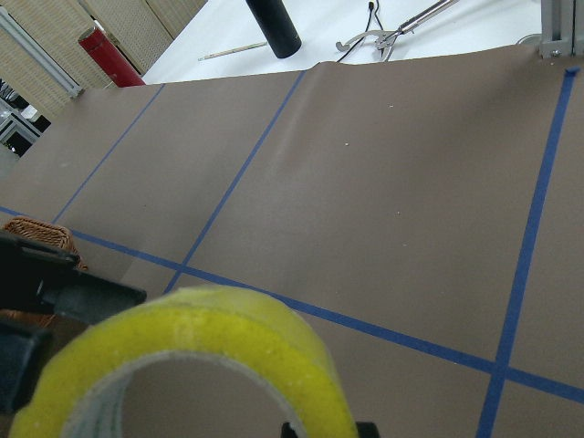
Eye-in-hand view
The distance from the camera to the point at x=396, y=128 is 21.4 inches.
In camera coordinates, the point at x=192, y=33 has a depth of 54.8 inches.
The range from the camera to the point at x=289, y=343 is 5.0 inches.
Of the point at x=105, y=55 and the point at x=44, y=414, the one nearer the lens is the point at x=44, y=414.
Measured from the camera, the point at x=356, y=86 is 25.0 inches away.
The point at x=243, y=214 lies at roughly 22.8 inches from the camera.
